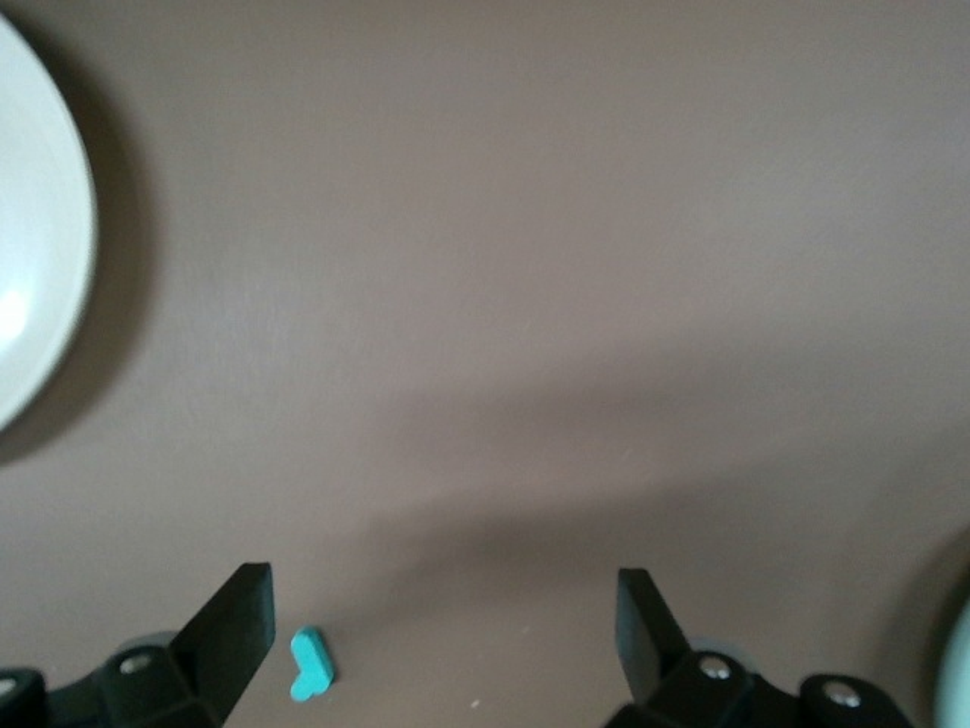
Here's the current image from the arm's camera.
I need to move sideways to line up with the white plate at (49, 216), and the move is 163 mm to the left.
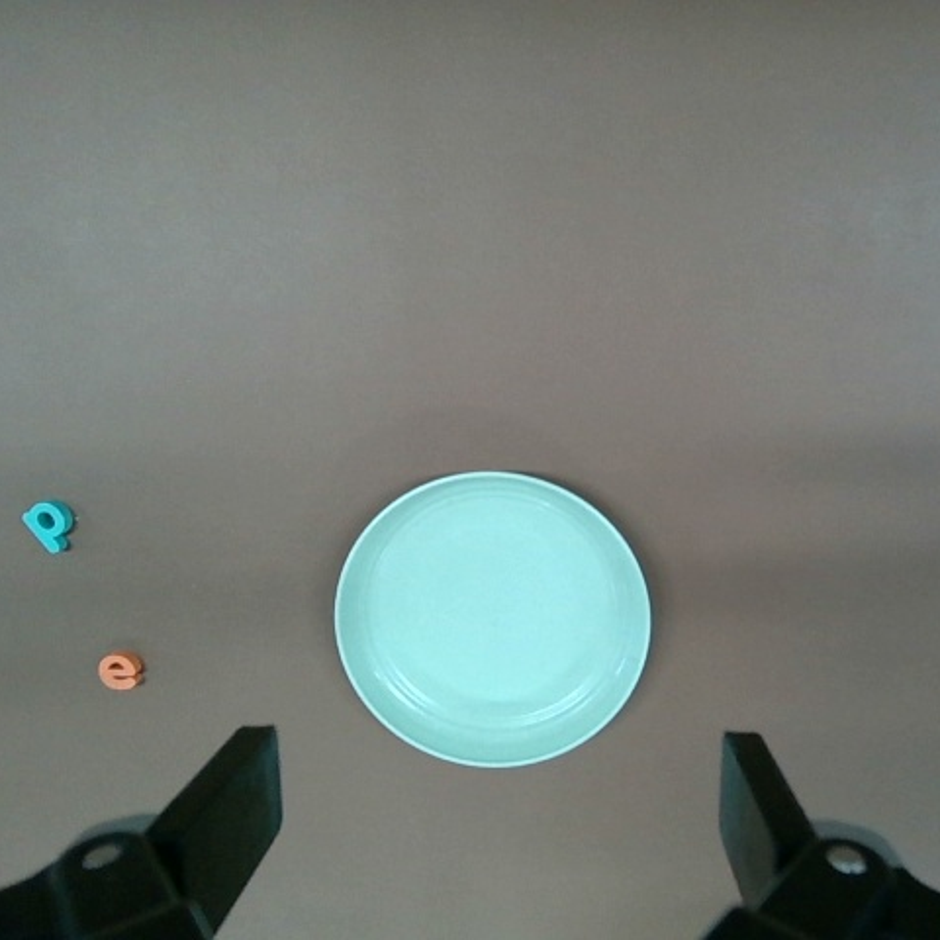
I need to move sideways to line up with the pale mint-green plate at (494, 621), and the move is 27 mm to the left.
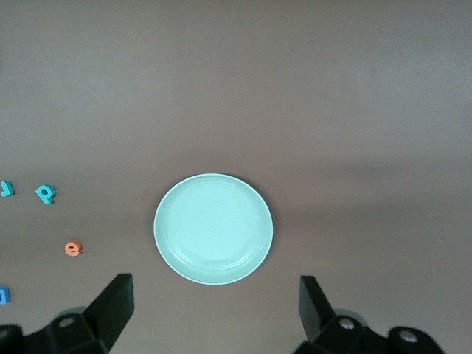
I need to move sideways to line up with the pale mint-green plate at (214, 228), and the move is 27 mm to the left.
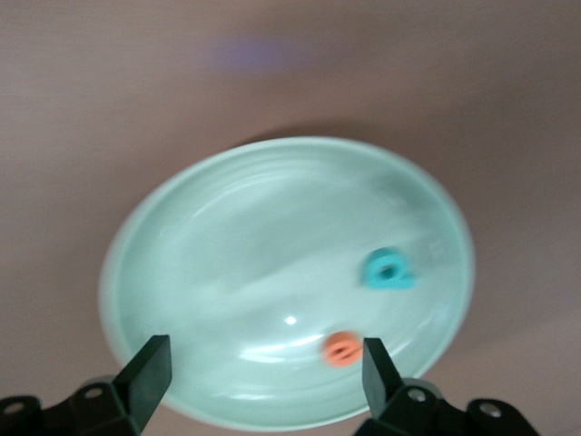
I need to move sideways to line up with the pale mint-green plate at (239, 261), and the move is 19 mm to the left.
